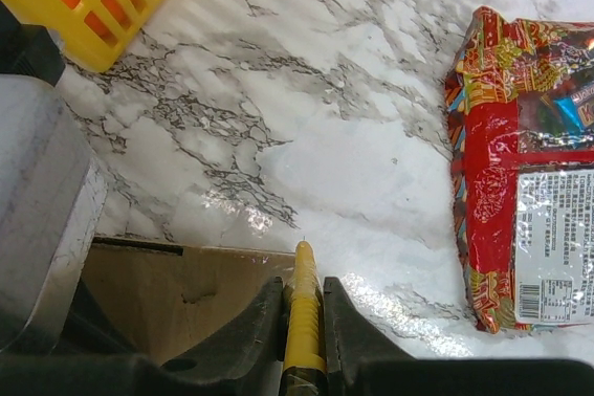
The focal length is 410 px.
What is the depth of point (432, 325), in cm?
27.8
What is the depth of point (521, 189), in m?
0.26
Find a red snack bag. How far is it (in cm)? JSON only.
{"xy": [550, 100], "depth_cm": 25.9}
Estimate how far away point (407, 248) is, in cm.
28.0
